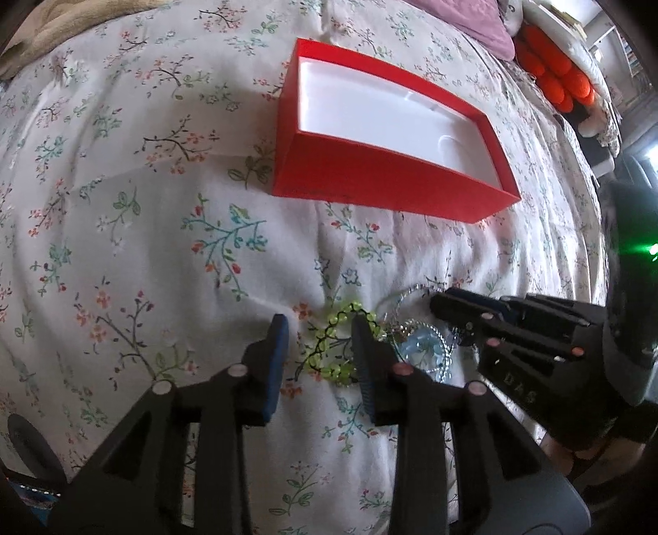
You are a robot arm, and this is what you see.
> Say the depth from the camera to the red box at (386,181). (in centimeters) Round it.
13 centimeters
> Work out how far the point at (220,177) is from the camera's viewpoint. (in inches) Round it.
5 inches
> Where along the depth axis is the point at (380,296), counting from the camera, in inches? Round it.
6 inches
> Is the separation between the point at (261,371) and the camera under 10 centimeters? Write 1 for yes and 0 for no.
1
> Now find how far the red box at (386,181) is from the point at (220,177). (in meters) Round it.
0.09 meters
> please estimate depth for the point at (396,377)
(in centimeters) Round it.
7 centimeters
